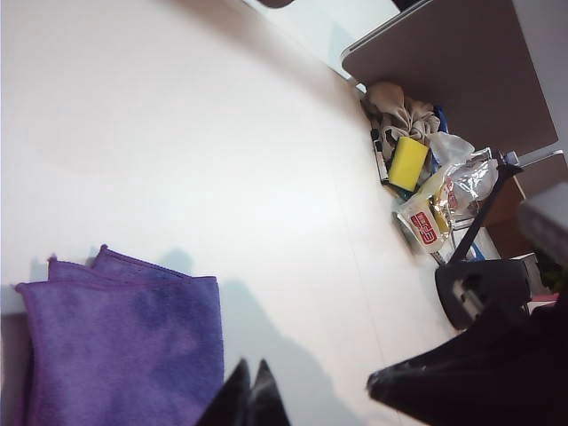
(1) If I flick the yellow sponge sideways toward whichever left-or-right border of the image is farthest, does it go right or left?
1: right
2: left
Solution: 2
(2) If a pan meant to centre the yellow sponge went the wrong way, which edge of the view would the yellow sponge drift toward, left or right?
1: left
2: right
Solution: 2
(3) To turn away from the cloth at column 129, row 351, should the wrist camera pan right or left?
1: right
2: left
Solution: 1
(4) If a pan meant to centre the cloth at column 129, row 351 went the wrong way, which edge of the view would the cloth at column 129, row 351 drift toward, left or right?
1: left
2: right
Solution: 1
